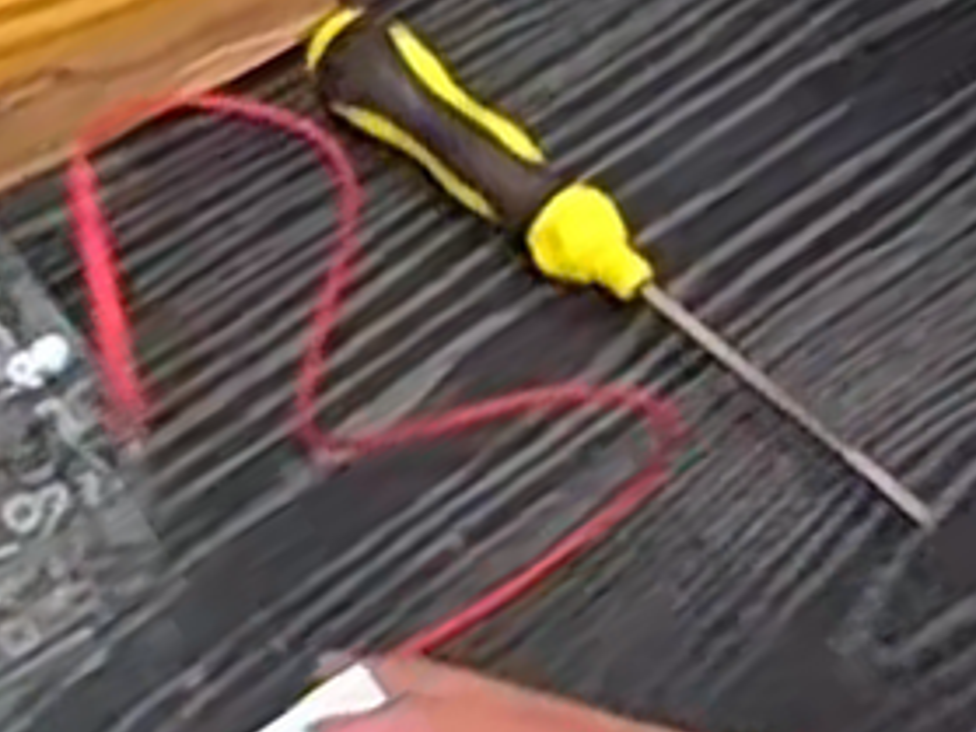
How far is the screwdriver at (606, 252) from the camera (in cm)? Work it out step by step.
Edge pixels: (310, 38), (934, 516)
Actual size across the line of sight ≈ 21.1 cm
Size in the image = √((934 - 310)² + (516 - 38)²) = 786 px
Focal length ≈ 2360 px
Depth = focal length × actual size / size in the image = 2360 × 21.1 / 786 = 63.4 cm
